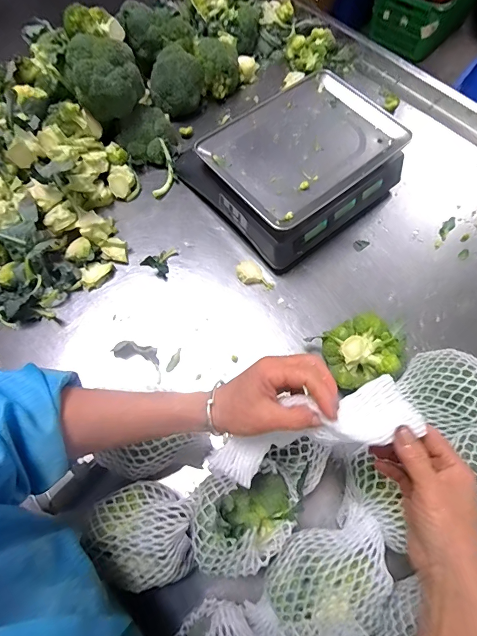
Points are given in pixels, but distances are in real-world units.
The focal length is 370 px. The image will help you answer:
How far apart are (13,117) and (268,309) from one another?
1.800 ft

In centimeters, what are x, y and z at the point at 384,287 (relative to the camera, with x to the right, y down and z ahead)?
(26.0, -5.4, 66.4)

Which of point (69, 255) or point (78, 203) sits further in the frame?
point (78, 203)

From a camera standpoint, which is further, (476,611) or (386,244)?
(386,244)

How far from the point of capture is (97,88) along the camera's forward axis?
654mm

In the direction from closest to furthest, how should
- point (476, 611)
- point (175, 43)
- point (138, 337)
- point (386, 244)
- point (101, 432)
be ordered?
1. point (476, 611)
2. point (101, 432)
3. point (138, 337)
4. point (386, 244)
5. point (175, 43)

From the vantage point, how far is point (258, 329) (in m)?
0.634

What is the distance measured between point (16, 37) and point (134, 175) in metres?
0.855

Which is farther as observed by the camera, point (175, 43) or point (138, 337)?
point (175, 43)

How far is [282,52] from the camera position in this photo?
3.008 ft

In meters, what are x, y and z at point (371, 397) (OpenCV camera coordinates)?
(0.132, 0.078, 0.368)

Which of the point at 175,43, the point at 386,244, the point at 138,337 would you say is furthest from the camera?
the point at 175,43

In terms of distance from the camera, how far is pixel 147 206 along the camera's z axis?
759 mm

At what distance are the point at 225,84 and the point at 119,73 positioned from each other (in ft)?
0.876

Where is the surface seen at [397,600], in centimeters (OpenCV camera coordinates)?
(18.4, 32.7, 43.0)

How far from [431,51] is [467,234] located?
2.053 meters

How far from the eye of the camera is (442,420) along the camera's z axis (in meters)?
0.494

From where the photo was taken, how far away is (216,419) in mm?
344

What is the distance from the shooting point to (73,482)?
528 mm

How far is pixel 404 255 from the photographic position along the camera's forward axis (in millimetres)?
692

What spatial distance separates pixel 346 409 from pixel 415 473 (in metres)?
0.079

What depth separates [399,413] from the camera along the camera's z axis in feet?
1.190

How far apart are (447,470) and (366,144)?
1.857ft
